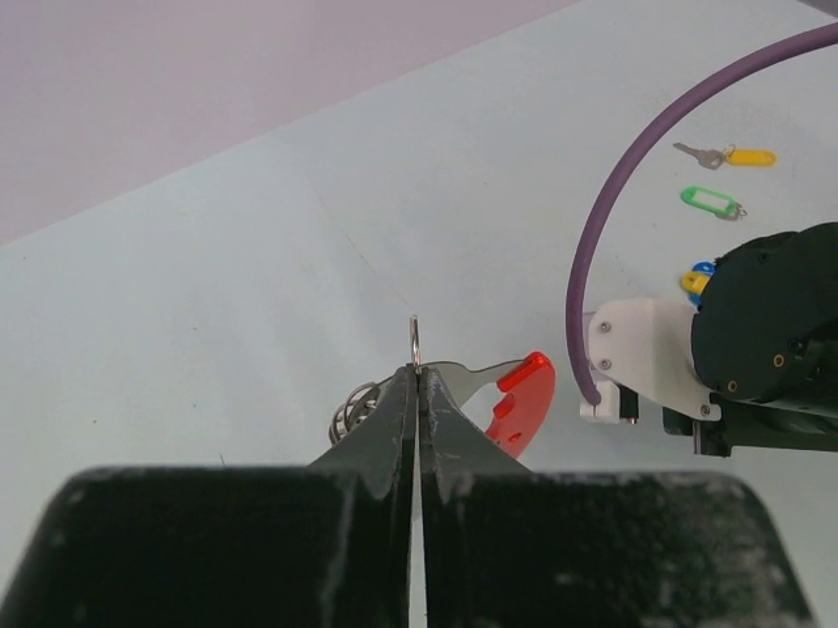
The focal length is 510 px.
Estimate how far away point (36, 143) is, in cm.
51.8
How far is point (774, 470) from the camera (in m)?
0.36
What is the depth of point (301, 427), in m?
0.41
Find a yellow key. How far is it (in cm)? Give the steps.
Pixel: (757, 157)
Edge pixels: (725, 156), (776, 159)
Span in the image = sqrt((776 - 725)^2 + (159 - 156)^2) = 51 px
Real span ≈ 4.9 cm
Distance = focal length * real span / span in the image = 510 * 4.9 / 51 = 49.0 cm
